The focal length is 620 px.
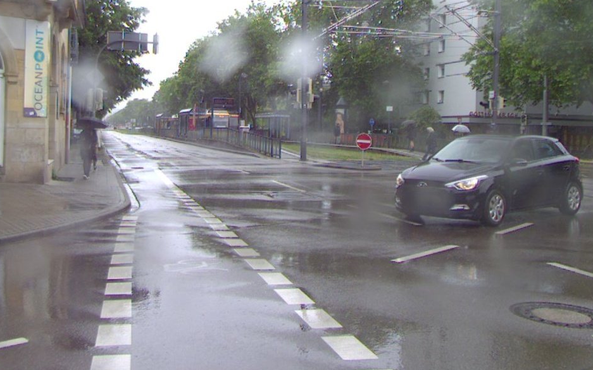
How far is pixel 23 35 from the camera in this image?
13602 mm

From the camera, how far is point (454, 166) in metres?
11.1

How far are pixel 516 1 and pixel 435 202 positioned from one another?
50.9 meters

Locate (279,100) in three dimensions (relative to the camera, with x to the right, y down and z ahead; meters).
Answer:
(-2.28, -10.25, 78.39)

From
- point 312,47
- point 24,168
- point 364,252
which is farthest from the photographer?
point 312,47

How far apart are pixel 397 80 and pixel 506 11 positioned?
1955 centimetres

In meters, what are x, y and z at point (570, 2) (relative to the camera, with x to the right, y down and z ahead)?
(19.72, -12.93, 48.10)

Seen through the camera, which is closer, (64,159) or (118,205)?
(118,205)

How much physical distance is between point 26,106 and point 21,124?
17.1 inches

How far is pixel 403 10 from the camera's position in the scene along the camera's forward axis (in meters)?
75.0

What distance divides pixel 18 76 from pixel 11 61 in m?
0.38

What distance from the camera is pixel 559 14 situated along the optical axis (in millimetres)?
58022

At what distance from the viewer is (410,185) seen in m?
11.2

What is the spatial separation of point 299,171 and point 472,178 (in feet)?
46.0

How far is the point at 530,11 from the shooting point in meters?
49.7

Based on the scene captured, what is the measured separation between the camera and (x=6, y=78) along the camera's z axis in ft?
44.1

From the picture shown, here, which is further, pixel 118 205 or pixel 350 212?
pixel 350 212

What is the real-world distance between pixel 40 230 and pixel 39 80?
21.1 feet

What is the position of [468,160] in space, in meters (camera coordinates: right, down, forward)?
(2.84, -0.42, 11.08)

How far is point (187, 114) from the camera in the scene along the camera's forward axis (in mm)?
63035

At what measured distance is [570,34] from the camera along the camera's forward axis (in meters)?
47.9

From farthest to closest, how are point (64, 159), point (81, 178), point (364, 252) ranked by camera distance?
point (364, 252), point (64, 159), point (81, 178)
